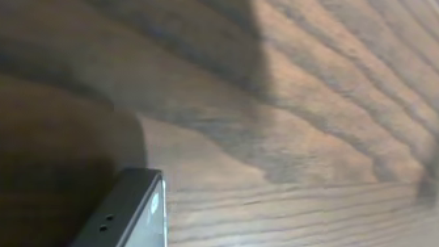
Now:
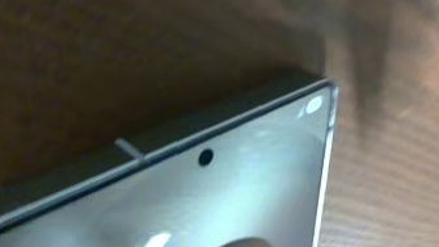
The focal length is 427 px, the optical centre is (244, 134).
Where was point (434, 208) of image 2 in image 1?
out of view
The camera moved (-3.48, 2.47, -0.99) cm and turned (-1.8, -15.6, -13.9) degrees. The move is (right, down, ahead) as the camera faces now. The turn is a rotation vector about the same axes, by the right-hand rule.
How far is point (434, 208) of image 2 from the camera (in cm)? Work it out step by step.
Same point in image 1: out of view, so can't triangulate
Estimated depth ≈ 16.0 cm
